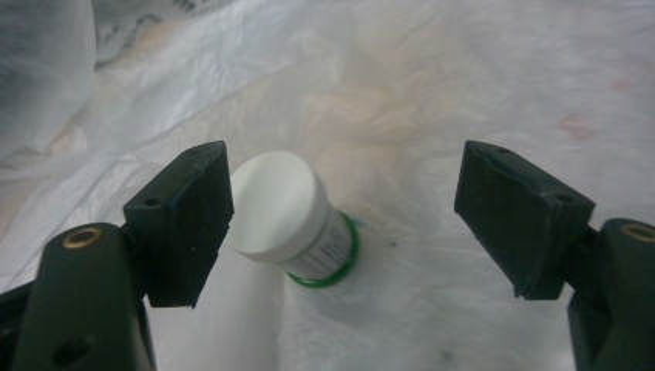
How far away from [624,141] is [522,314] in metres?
0.08

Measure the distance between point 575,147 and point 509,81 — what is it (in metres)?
0.05

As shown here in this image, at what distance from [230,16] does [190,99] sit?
3.53 inches

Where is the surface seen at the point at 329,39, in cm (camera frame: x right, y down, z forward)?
(0.1, -10.4, 23.7)

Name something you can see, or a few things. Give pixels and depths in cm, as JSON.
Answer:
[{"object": "little white-capped bottle", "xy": [289, 221], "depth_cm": 11.2}]

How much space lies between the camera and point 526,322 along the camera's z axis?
120 mm

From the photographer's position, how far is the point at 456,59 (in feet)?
0.62

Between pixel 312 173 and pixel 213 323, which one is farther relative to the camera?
pixel 213 323

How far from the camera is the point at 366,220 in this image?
161 mm

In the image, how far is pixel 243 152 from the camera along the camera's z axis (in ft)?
0.70

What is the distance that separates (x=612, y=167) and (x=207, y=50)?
0.941 feet

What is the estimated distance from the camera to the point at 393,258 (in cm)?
14.7

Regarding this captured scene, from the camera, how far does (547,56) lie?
0.17 meters

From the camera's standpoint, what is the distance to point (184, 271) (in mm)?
76

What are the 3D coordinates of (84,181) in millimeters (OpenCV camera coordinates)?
(-199, -4, 271)

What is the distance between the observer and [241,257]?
17.6cm

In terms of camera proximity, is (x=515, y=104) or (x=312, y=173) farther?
(x=515, y=104)

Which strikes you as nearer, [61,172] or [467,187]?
[467,187]
